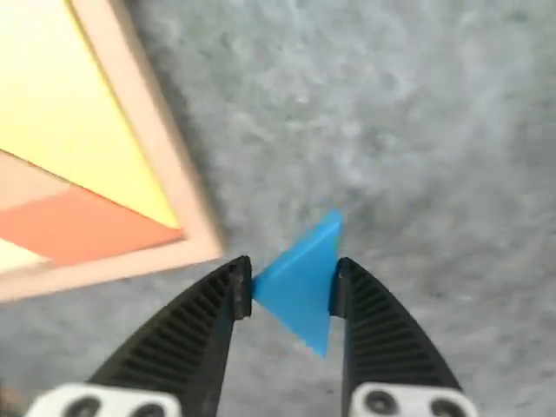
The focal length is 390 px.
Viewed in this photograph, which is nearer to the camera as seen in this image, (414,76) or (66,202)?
(414,76)

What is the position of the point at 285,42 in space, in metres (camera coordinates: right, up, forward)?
(0.000, 0.048, 0.113)

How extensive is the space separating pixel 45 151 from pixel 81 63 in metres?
0.032

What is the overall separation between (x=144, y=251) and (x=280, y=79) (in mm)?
77

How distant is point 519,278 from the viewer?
145 mm

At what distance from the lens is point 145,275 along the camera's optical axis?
0.157 meters

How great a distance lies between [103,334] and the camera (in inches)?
6.89

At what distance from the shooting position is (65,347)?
181 mm

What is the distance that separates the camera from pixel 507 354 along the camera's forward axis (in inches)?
6.45

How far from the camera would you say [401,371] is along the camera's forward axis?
0.276 ft

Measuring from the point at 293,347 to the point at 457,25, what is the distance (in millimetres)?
135

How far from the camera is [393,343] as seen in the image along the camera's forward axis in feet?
0.302

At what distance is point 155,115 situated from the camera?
0.117m

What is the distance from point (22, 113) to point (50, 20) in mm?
30

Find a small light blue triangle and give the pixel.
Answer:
[300, 287]

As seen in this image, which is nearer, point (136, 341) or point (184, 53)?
point (136, 341)

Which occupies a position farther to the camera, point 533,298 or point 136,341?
point 533,298

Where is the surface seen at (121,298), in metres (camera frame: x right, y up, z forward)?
(-0.069, -0.037, 0.164)
